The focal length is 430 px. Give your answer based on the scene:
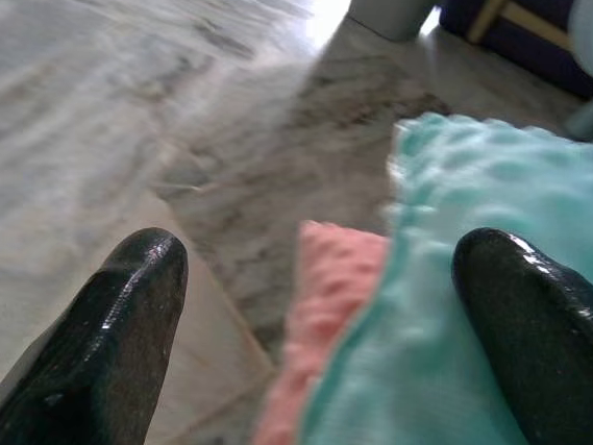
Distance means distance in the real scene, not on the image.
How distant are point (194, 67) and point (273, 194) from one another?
15.76 inches

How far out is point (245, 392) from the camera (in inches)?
20.68

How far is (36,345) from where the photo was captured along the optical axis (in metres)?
0.06

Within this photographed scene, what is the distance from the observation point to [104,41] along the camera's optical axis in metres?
0.93

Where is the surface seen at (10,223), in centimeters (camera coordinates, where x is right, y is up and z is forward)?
(-39.4, -0.1, 58.0)

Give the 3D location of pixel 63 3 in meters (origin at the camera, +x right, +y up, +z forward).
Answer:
(-0.541, 0.508, 0.972)

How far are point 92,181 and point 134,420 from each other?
26.83 inches

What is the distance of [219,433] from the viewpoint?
487 millimetres

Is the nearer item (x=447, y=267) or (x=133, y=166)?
(x=447, y=267)

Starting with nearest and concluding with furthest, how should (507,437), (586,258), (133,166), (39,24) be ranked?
(507,437) < (586,258) < (133,166) < (39,24)

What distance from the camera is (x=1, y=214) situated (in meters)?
0.58

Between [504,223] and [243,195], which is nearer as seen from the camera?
[504,223]

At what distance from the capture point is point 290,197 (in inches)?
31.14

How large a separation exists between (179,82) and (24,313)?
577 millimetres

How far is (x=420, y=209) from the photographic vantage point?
14.3cm

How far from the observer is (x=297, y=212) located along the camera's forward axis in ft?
2.53

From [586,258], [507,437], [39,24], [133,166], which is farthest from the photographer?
[39,24]

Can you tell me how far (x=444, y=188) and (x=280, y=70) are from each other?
3.282 ft

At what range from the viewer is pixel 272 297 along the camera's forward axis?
62.5cm

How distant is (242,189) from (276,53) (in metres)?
0.53

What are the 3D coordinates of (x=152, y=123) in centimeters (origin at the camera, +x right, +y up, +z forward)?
(-27.6, 19.0, 81.1)

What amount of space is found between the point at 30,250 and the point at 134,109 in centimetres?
36.5

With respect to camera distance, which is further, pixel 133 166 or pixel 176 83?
pixel 176 83
